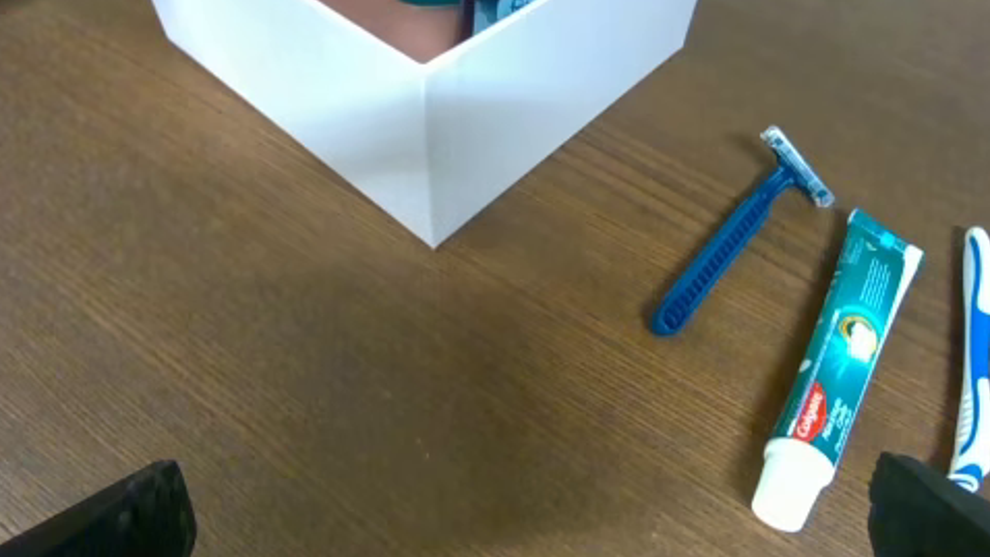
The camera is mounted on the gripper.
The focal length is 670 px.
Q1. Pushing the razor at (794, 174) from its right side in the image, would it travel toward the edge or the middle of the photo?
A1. the middle

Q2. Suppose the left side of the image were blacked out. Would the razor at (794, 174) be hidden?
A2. no

